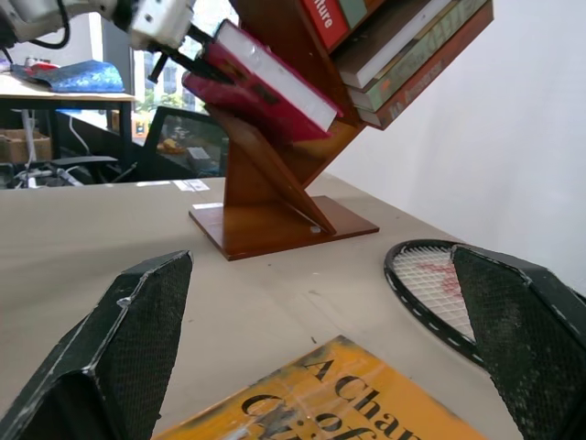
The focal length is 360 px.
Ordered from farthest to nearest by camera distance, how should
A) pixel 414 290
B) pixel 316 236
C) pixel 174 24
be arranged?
pixel 316 236, pixel 414 290, pixel 174 24

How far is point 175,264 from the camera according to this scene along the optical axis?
0.091 m

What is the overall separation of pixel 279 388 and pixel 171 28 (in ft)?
1.154

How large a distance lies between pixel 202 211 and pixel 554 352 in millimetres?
593

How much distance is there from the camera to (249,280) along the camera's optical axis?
0.462m

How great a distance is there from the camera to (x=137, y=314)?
69 millimetres

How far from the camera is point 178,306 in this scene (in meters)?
0.091

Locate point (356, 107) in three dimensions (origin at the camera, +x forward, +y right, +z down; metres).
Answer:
(0.508, 0.095, -0.160)

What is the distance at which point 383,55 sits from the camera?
0.452 meters

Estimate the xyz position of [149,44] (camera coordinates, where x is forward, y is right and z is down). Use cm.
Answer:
(37.2, -14.5, -18.4)

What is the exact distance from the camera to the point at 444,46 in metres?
0.482

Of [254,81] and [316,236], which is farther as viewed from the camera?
[316,236]

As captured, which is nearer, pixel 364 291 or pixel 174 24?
pixel 174 24

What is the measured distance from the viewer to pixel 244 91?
436 mm

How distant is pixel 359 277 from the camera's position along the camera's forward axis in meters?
0.499

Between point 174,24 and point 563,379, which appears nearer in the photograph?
point 563,379

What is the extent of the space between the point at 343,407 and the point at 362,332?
0.126 meters

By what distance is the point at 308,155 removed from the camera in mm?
553

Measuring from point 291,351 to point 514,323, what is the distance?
1.007 feet

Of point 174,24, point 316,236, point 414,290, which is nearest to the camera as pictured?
point 174,24

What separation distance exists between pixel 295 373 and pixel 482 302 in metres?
0.249

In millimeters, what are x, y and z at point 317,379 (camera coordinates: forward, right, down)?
(302, 24, 132)
